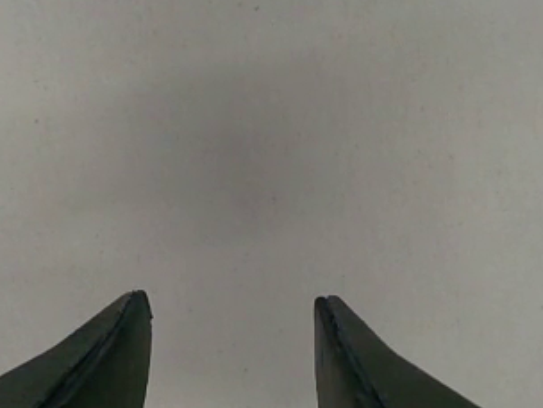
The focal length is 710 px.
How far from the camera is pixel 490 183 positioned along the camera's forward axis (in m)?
0.209

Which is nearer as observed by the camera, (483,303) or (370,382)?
(370,382)

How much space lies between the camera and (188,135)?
202 millimetres

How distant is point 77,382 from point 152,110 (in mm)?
118

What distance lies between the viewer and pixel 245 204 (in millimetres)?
207

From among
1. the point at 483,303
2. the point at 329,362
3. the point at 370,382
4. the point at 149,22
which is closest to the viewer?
the point at 370,382

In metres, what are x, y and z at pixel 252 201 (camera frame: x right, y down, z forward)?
(-0.006, -0.001, 0.207)

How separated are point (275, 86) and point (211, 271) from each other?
0.058m

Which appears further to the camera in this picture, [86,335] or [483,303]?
[483,303]

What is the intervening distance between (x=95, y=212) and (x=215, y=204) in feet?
0.116

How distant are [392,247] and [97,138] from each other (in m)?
0.093

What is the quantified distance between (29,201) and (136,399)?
0.092 meters

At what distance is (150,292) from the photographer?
213 millimetres

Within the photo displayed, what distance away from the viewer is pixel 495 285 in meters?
0.217

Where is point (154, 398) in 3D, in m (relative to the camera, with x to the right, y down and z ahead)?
(-0.037, 0.062, 0.221)

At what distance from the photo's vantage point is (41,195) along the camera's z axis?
20.4 centimetres

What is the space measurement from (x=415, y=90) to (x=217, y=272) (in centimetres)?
7.9

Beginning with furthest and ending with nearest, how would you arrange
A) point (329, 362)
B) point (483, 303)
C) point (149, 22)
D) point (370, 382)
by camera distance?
point (483, 303) → point (149, 22) → point (329, 362) → point (370, 382)

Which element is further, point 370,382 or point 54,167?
point 54,167

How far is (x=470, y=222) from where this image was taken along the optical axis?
0.212 m

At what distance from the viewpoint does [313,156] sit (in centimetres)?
20.5

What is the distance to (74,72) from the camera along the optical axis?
0.196 m

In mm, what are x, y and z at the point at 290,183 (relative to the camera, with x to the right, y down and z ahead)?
(5, -6, 207)
